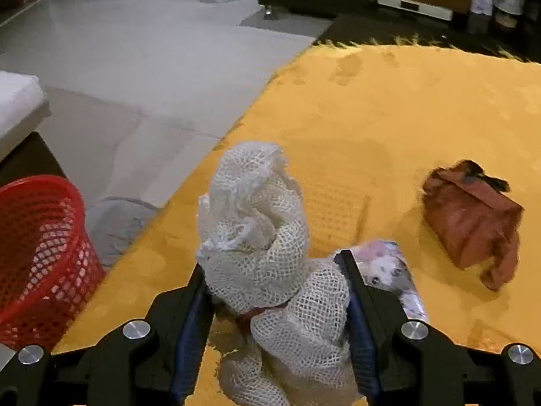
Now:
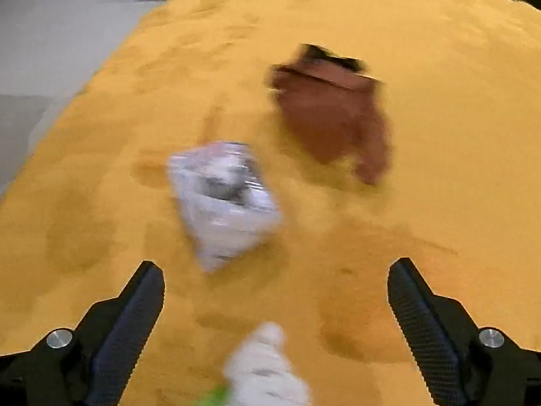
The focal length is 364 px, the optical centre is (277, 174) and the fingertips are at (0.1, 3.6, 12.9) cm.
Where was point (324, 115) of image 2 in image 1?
[471, 228]
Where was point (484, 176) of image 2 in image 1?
out of view
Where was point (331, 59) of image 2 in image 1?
[484, 177]
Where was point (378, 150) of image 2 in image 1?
[509, 266]
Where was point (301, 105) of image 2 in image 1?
[451, 214]
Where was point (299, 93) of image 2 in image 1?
[452, 203]
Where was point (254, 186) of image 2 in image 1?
[410, 291]
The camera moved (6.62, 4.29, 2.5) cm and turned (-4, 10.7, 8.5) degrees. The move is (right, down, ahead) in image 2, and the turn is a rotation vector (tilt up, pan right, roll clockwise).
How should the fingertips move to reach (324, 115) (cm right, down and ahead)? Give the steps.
Same point in image 1: (471, 228)
Lens distortion: too large to triangulate
Depth by eye ~ 23.7 cm
Right of the camera = (x - centre x) * depth / focal length = (324 - 277) * 23.7 / 364 = 3.1 cm
Down from the camera = (y - centre y) * depth / focal length = (115 - 174) * 23.7 / 364 = -3.8 cm
From the fingertips = (right, down, depth) - fingertips = (3.1, -3.8, 23.7) - (0.1, 3.6, 12.9) = (3.0, -7.4, 10.8) cm
Is that point where the fingertips would close? no
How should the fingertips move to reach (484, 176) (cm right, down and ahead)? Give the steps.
Same point in image 1: out of view, so can't triangulate
Depth by eye ~ 24.3 cm
Right of the camera ~ 15.6 cm
Down from the camera ~ 0.2 cm
From the fingertips = (right, down, depth) - fingertips = (15.6, 0.2, 24.3) - (0.1, 3.6, 12.9) = (15.5, -3.4, 11.4) cm
Is that point where the fingertips would close? no
